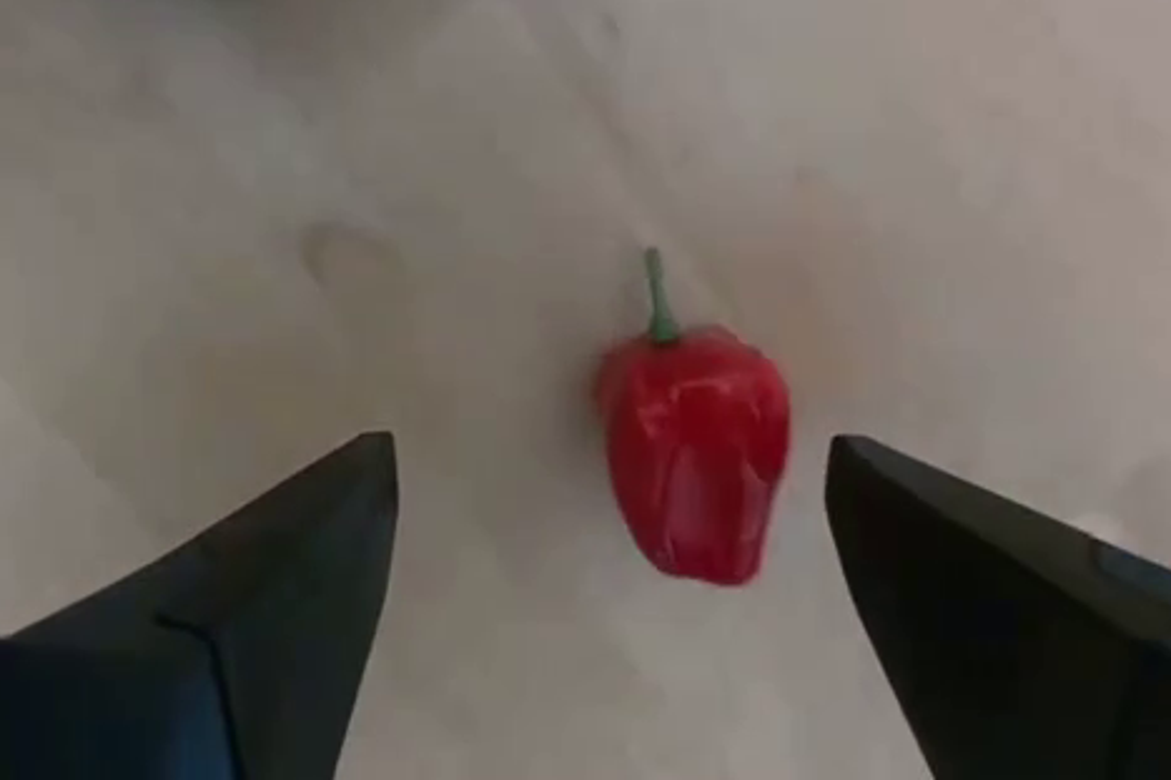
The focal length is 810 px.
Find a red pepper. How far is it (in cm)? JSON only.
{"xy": [690, 392], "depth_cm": 11.3}
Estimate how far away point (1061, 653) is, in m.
0.06
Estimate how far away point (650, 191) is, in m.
0.12
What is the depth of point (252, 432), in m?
0.13
